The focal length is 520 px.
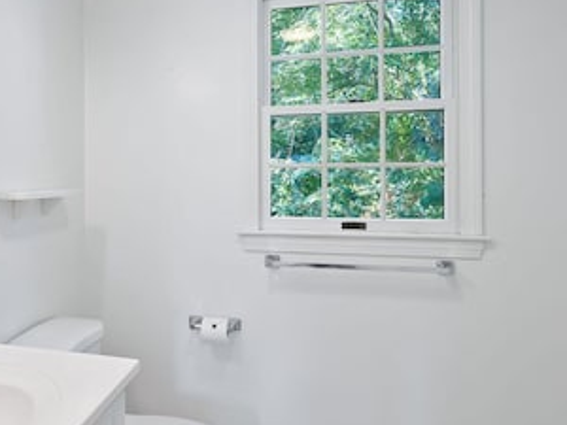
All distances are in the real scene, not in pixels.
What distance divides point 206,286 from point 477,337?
1027 mm

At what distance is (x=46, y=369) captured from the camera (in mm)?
1122

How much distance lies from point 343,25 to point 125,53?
92 cm

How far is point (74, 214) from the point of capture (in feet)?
6.92

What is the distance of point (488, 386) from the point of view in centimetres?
217

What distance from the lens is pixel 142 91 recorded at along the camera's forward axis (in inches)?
85.3

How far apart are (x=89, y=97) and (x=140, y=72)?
0.26m

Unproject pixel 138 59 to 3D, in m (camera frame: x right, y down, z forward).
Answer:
(-0.64, -0.67, 2.16)

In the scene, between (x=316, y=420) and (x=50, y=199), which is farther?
(x=316, y=420)

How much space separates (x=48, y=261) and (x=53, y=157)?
1.35ft

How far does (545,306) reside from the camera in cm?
215

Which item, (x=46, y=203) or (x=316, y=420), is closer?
(x=46, y=203)

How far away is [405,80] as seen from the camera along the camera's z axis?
2.22 m

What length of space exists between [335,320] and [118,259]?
949mm

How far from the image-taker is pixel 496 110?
212 cm

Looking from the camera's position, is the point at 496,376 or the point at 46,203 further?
the point at 496,376

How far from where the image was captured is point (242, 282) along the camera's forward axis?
2.19 metres

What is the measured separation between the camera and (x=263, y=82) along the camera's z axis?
7.25ft

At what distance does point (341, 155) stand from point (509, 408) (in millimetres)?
1112

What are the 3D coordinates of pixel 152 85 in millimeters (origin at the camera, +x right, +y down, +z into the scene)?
(-580, -553, 2164)

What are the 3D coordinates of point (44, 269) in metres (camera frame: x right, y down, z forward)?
(-0.91, 0.22, 1.82)
